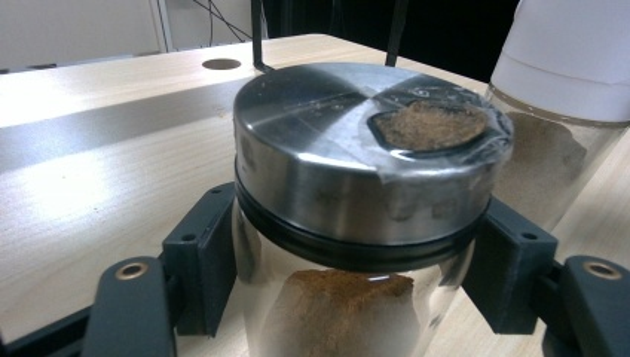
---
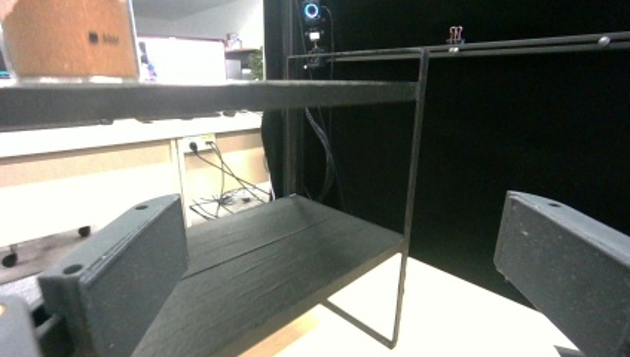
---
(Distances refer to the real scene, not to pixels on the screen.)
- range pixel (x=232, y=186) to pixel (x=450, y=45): 142.4 cm
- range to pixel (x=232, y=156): 198.2 cm
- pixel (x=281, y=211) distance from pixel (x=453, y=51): 95.2 cm
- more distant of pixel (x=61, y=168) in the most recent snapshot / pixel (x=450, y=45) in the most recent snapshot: Pixel (x=61, y=168) in the most recent snapshot
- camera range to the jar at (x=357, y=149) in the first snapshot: 5.8 cm
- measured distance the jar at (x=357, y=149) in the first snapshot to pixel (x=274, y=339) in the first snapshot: 5.3 cm
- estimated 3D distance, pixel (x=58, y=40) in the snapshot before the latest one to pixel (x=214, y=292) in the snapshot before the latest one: 170.3 cm
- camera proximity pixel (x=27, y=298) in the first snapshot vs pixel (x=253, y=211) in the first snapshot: Pixel (x=253, y=211) in the first snapshot
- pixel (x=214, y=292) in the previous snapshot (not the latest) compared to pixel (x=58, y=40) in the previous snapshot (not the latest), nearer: Pixel (x=214, y=292) in the previous snapshot (not the latest)
